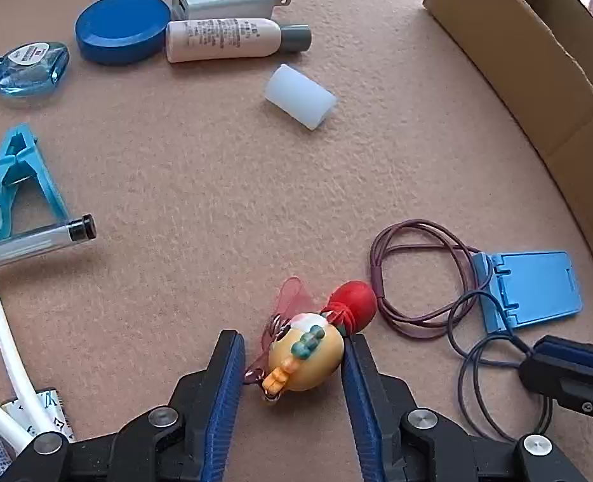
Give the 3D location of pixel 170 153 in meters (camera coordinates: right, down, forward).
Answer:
(-0.050, -0.035, 0.147)

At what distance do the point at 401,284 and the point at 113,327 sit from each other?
0.11 metres

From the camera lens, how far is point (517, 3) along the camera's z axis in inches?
6.86

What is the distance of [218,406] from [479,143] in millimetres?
191

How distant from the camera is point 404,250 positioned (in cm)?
15.8

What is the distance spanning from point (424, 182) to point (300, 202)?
6.3 cm

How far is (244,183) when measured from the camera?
0.15m

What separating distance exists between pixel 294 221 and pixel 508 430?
13.0 cm

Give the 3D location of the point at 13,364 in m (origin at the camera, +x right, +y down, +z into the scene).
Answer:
(-0.087, 0.038, 0.093)

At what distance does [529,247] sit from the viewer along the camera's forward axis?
0.18 m

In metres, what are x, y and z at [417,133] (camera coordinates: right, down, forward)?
(0.062, -0.055, 0.187)

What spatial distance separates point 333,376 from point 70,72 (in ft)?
0.58

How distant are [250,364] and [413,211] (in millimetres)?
95

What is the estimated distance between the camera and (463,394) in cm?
13.9

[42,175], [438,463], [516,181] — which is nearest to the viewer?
[438,463]

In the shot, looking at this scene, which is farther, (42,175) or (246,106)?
(246,106)

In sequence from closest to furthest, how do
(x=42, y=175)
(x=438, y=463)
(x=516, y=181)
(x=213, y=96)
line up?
1. (x=438, y=463)
2. (x=42, y=175)
3. (x=213, y=96)
4. (x=516, y=181)

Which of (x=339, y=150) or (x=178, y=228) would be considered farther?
(x=339, y=150)

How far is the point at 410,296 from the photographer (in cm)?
15.0

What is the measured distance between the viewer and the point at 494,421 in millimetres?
138

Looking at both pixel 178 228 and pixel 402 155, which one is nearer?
pixel 178 228

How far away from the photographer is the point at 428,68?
21.3 cm

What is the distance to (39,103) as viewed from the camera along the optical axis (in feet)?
0.46
